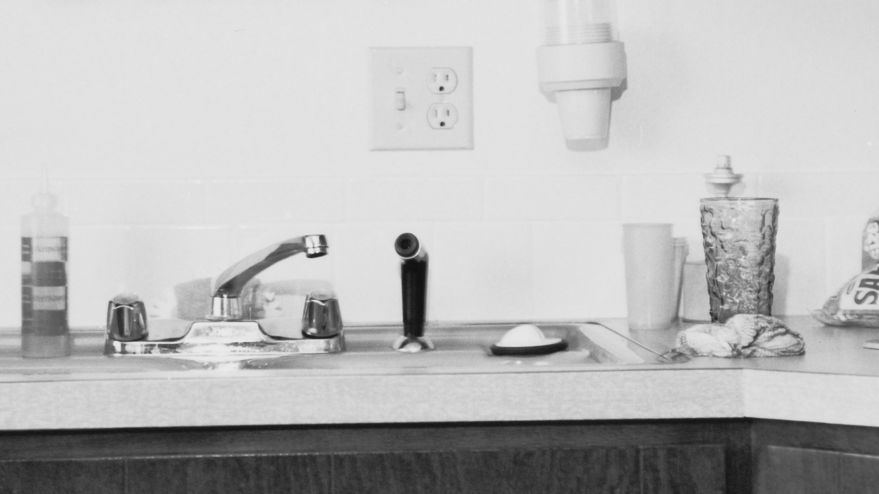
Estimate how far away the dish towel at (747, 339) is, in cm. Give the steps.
Opposite edges: (675, 342), (803, 339)
Actual span ≈ 14.7 cm
Span in the image = √((803 - 675)² + (342 - 339)²) = 128 px
Focal length ≈ 1490 px
Distance from the camera = focal length × actual span / span in the image = 1490 × 14.7 / 128 = 171.1 cm
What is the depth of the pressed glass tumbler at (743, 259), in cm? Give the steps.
Opposite edges: (725, 197), (725, 320)
Actual span ≈ 16.5 cm
Span in the image = 320 - 197 = 123 px
Distance from the camera = focal length × actual span / span in the image = 1490 × 16.5 / 123 = 199.9 cm
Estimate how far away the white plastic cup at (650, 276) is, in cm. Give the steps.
Opposite edges: (648, 223), (654, 329)
Actual span ≈ 14.1 cm
Span in the image = √((654 - 648)² + (329 - 223)²) = 106 px
Distance from the camera = focal length × actual span / span in the image = 1490 × 14.1 / 106 = 198.2 cm
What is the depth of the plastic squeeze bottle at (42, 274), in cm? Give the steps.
Opposite edges: (46, 191), (46, 357)
Actual span ≈ 21.8 cm
Span in the image = 357 - 191 = 166 px
Distance from the camera = focal length × actual span / span in the image = 1490 × 21.8 / 166 = 195.7 cm
